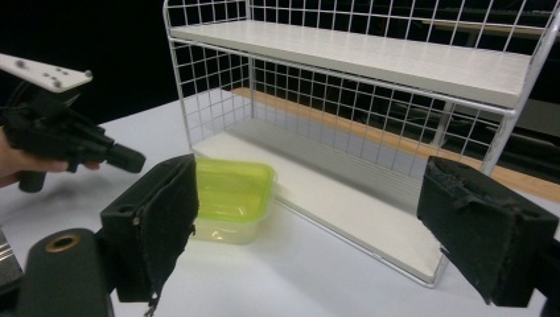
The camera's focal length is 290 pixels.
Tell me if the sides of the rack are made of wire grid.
Yes, they are.
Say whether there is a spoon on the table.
No, there is no spoon on the table.
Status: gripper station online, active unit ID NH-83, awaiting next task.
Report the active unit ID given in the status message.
NH-83
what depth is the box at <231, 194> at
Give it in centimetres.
39
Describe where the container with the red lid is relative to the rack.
The container's lid is yellow-green, not red, and it sits on the table in front of the left part of the rack.
